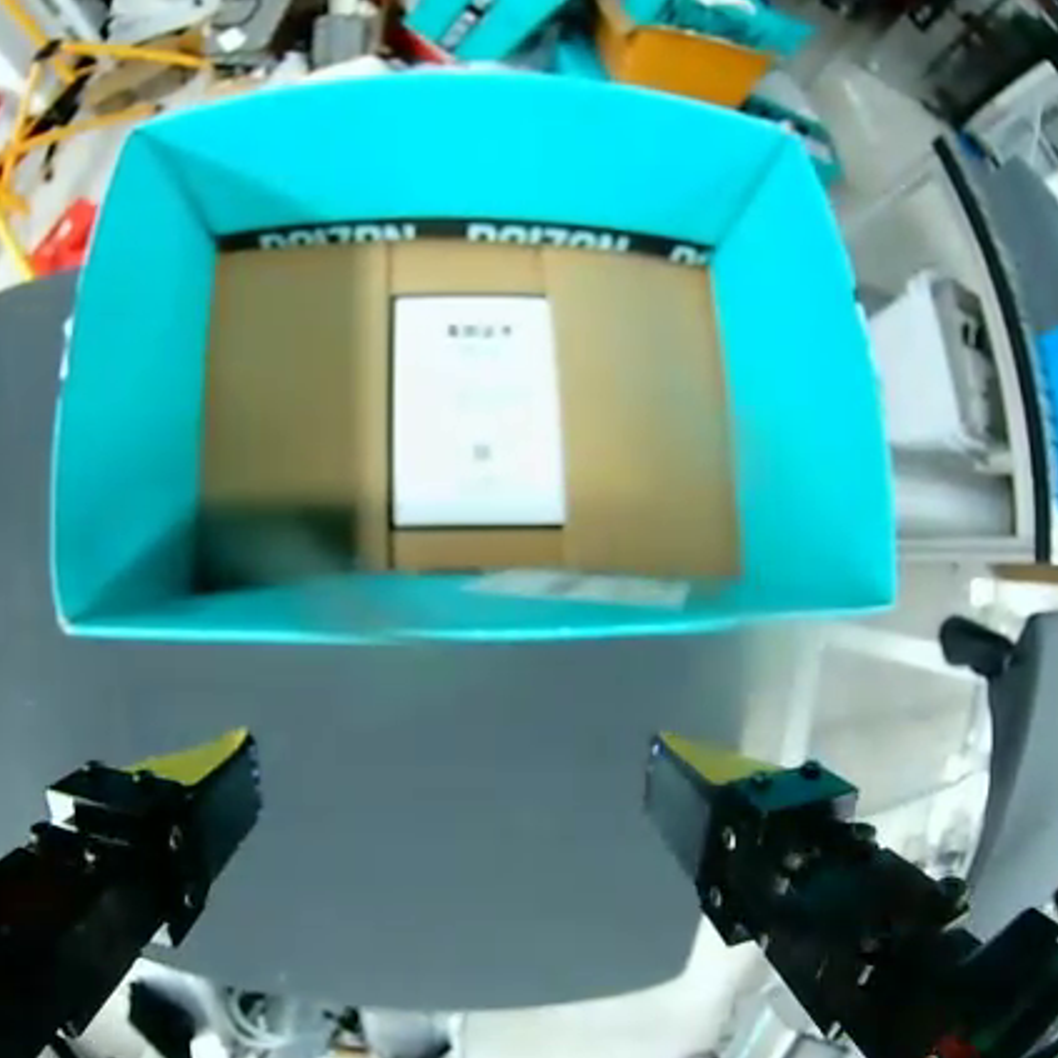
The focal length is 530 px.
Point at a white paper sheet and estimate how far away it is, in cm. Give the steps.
Location: (476, 411)
Endpoints: (391, 412), (561, 412)
Size in the image = 561 - 391 = 170 px
Real size: about 11.5 cm
Depth = focal length * real size / size in the image = 530 * 11.5 / 170 = 35.9 cm
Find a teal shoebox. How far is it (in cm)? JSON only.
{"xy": [143, 391], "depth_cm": 26.3}
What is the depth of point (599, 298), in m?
0.345
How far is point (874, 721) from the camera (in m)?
0.359
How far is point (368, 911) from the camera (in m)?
0.351
